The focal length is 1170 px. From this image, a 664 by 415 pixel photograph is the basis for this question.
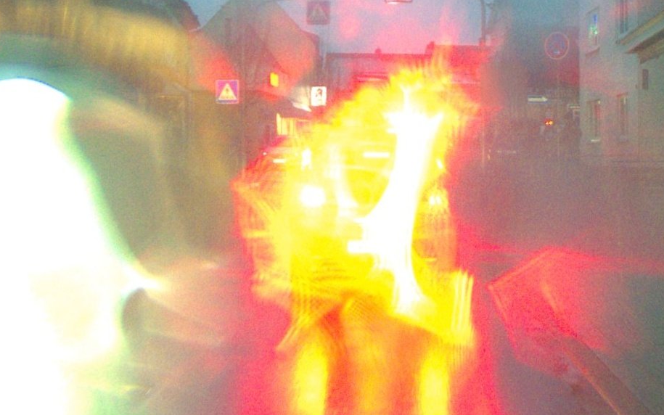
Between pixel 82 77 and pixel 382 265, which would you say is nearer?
pixel 382 265

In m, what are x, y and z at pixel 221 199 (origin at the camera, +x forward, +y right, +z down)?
(39.64, -3.74, -0.25)

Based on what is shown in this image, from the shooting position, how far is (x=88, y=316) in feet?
32.3

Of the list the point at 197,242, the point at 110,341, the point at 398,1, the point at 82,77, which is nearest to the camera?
the point at 110,341

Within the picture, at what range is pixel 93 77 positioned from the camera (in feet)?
149

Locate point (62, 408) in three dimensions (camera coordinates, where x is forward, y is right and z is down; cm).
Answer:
(673, -153, 108)

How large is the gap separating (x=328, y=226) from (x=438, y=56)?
2194cm

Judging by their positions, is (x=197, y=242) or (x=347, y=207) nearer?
(x=347, y=207)

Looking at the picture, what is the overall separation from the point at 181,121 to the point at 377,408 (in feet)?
122

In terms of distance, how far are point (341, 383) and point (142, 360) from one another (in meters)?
3.45

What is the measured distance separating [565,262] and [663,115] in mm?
18581

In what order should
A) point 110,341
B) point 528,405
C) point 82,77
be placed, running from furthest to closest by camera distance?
point 82,77 → point 528,405 → point 110,341

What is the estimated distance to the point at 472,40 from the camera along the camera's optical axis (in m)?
32.4

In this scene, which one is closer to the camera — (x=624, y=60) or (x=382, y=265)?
(x=382, y=265)

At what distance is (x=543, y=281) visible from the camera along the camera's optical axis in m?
12.3

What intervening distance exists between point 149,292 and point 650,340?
4.78 m

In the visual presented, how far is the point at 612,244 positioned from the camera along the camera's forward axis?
619 inches

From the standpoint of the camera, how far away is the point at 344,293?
11.1 m

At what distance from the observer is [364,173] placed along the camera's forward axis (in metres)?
11.1

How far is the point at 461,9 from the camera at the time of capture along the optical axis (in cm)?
3232

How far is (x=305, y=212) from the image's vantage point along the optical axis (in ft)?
37.2

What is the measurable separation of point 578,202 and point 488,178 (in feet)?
18.3

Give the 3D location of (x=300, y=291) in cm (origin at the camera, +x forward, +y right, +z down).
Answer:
(1115, -31, 75)
